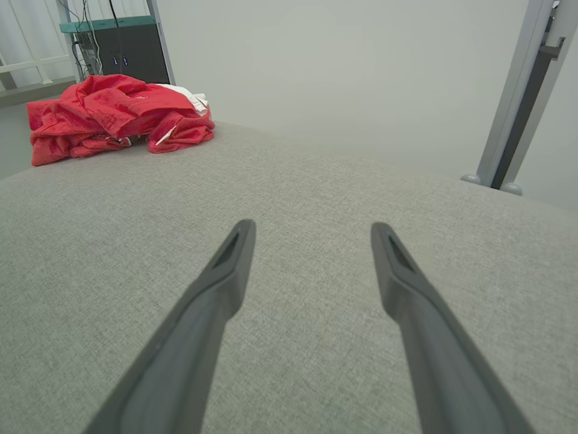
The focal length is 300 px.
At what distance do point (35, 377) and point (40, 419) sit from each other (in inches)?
1.12

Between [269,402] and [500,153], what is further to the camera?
[500,153]

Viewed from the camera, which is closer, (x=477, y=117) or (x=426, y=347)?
(x=426, y=347)

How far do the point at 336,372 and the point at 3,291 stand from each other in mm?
262

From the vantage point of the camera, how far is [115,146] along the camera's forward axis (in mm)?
450

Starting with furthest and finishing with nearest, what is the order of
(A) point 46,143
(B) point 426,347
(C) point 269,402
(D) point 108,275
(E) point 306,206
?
(A) point 46,143 > (E) point 306,206 > (D) point 108,275 > (C) point 269,402 > (B) point 426,347

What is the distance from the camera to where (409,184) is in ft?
1.07

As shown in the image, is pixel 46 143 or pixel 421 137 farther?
pixel 421 137

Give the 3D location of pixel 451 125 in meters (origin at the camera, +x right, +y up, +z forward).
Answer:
(0.326, 0.184, 0.557)

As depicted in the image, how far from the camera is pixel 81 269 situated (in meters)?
0.24

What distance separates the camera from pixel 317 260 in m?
0.23

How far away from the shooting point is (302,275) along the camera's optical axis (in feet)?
0.70

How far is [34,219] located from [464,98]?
0.67 m

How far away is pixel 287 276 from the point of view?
214 mm

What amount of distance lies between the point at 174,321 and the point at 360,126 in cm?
69.1

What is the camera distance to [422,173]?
35.5 cm

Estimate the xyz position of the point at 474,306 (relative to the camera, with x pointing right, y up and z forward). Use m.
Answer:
(0.120, -0.058, 0.179)

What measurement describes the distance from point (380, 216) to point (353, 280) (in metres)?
0.09

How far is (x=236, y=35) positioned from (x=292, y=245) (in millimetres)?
755

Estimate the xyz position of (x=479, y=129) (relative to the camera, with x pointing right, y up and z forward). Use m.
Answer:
(0.366, 0.170, 0.528)

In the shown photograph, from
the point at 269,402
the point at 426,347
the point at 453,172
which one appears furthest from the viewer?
the point at 453,172

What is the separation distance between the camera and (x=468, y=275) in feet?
0.66

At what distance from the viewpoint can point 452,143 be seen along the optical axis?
572mm
